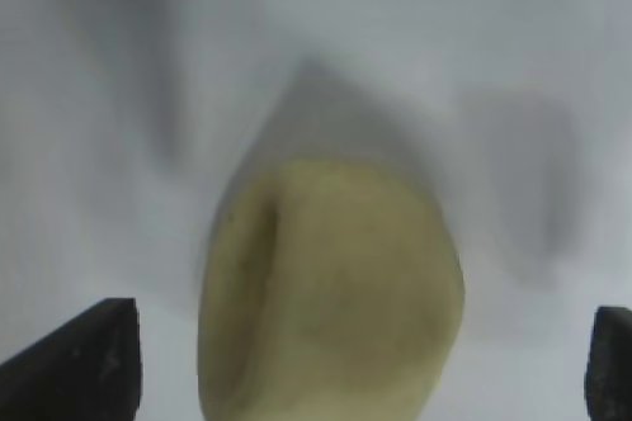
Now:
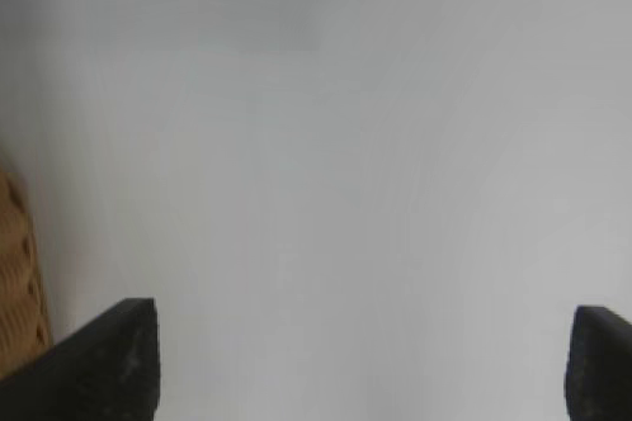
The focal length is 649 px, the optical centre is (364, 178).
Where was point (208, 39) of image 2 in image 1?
out of view
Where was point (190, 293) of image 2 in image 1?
[13, 199]
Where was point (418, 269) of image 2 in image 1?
[428, 118]
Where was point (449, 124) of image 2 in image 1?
out of view
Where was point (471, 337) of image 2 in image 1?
[550, 252]
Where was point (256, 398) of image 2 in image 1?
[153, 388]
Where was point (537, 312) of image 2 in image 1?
out of view
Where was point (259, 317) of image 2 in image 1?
[138, 237]
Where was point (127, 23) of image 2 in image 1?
out of view
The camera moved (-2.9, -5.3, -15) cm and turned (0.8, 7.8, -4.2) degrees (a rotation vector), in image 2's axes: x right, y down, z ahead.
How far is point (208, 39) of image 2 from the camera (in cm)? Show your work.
Match in image 1: out of view, so can't triangulate
Depth ≈ 28.5 cm
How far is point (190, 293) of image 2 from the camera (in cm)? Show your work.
Match in image 1: (13, 199)
Lens distortion: small
With the camera's turn undone = (13, 199) rotated by (-0.8, -7.8, 4.2) degrees = (-112, 179)
Disparity in x = -112 - 190 = -302 px
Pixels from centre = -112 - 364 = -476 px
Depth = (focal length * move right - pixels from centre * move ahead) / disparity = (649 * (-2.9) - (-476) * (-15)) / (-302) = (-1882.1 - 7140) / (-302) = -9022.1 / (-302) = 29.9 cm
